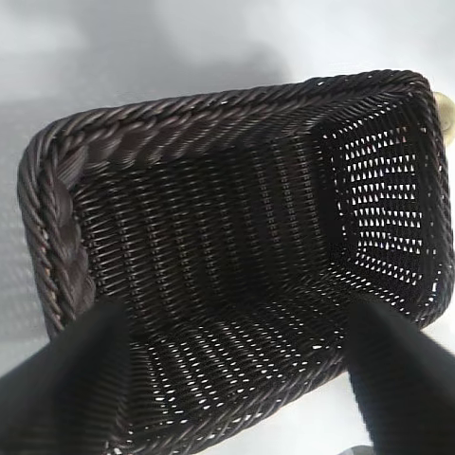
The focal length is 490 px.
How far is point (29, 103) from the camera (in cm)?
31.2
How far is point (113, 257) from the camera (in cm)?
33.4
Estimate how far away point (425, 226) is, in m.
0.365
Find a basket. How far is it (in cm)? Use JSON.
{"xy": [239, 215], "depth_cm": 38.2}
